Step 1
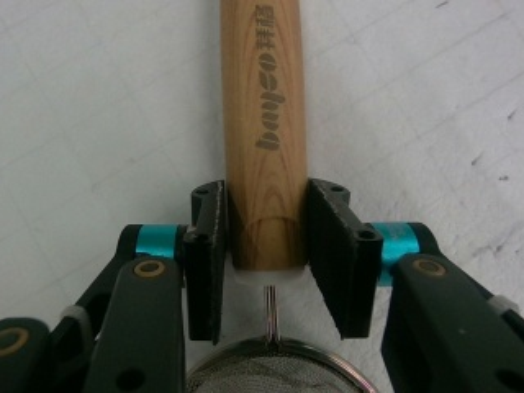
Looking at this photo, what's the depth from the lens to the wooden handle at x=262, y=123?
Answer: The camera is 8.5 centimetres from the wooden handle at x=262, y=123.
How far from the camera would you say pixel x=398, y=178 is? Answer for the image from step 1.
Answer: Estimated at 11.2 centimetres.
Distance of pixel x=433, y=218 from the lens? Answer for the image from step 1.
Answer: Pixel x=433, y=218 sits about 11.2 centimetres away.
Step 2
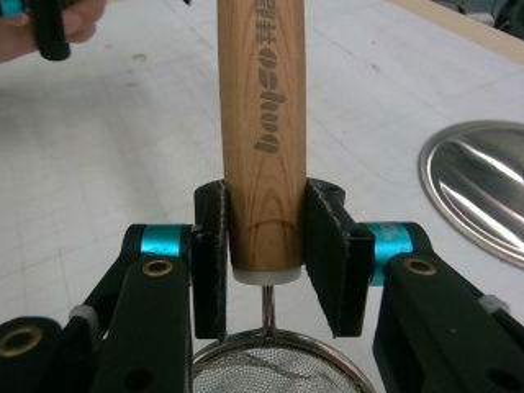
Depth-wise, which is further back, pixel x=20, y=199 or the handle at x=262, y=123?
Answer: That's pixel x=20, y=199.
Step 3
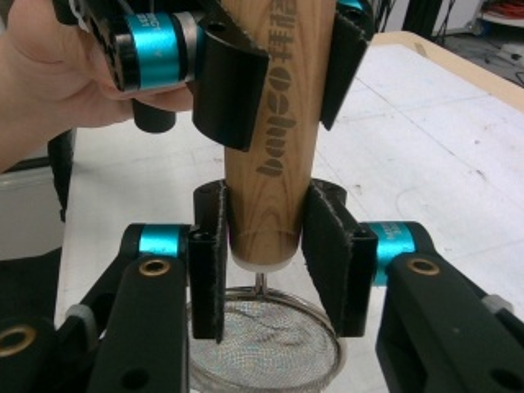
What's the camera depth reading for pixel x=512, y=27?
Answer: About 261.5 centimetres.
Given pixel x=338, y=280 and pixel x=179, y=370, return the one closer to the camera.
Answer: That's pixel x=179, y=370.
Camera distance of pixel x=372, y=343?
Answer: Estimated at 22.3 centimetres.
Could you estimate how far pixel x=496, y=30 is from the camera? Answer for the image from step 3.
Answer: Looks like 255.2 centimetres.
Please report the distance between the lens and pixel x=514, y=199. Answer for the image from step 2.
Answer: Around 24.7 centimetres.
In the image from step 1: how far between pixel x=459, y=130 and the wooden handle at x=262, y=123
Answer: Close to 6.8 centimetres.
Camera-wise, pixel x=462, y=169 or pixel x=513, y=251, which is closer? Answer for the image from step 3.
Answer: That would be pixel x=513, y=251.
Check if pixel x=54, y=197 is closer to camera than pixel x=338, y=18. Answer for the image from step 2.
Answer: Yes
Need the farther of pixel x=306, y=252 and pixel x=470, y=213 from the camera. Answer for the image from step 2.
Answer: Pixel x=470, y=213 lies farther out.
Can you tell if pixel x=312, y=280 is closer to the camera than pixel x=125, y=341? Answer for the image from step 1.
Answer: No
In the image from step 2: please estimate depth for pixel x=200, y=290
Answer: It's about 8.2 centimetres away.
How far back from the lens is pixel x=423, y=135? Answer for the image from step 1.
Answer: Somewhere near 11.4 centimetres.
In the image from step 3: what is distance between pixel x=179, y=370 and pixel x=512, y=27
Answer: My estimate is 331.4 centimetres.
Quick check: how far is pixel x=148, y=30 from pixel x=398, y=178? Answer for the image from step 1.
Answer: Around 9.1 centimetres.
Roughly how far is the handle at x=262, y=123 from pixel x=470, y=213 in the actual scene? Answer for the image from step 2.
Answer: About 20.7 centimetres, straight-line.
